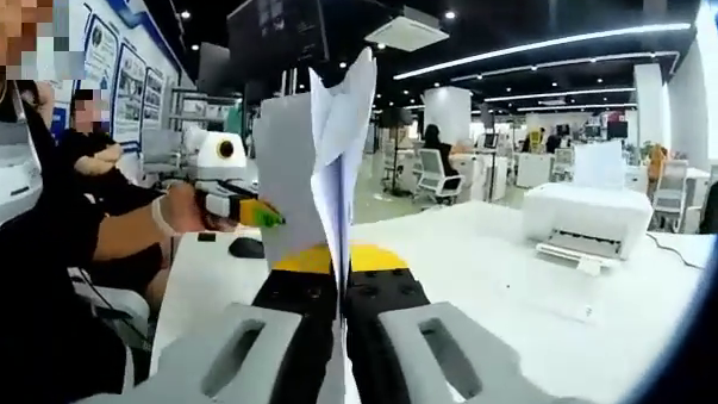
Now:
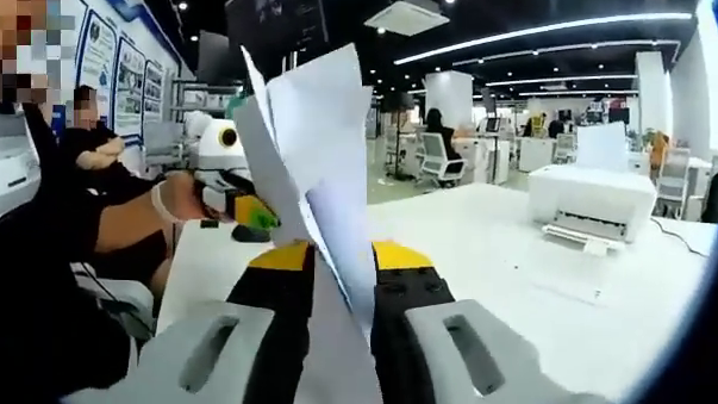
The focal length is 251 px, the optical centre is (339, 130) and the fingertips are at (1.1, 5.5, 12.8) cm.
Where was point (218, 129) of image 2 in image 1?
[216, 141]
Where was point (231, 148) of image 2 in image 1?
[229, 159]
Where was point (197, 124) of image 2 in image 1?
[195, 138]
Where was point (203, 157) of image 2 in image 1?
[201, 168]
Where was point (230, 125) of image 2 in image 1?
[227, 138]
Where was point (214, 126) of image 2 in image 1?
[212, 139]
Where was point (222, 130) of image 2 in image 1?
[219, 142]
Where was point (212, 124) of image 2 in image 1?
[210, 137]
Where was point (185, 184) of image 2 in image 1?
[185, 194]
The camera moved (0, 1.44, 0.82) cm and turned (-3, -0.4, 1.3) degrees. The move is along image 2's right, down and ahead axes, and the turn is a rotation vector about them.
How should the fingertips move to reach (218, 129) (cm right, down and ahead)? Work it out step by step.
In image 1: (216, 141)
Lens distortion: too large to triangulate
Depth ≈ 28.6 cm
Right of the camera ≈ -15.0 cm
Down from the camera ≈ -0.2 cm
Offset = (right, down, depth) - fingertips = (-15.0, -0.2, 28.6) - (1.1, 5.5, 12.8) = (-16.1, -5.7, 15.8) cm
Would the fingertips close on that exact spot? no
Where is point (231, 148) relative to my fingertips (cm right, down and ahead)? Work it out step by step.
In image 1: (229, 159)
Lens distortion: too large to triangulate
Depth ≈ 29.6 cm
Right of the camera ≈ -13.6 cm
Down from the camera ≈ 2.2 cm
Offset = (right, down, depth) - fingertips = (-13.6, 2.2, 29.6) - (1.1, 5.5, 12.8) = (-14.7, -3.3, 16.8) cm
Would the fingertips close on that exact spot? no
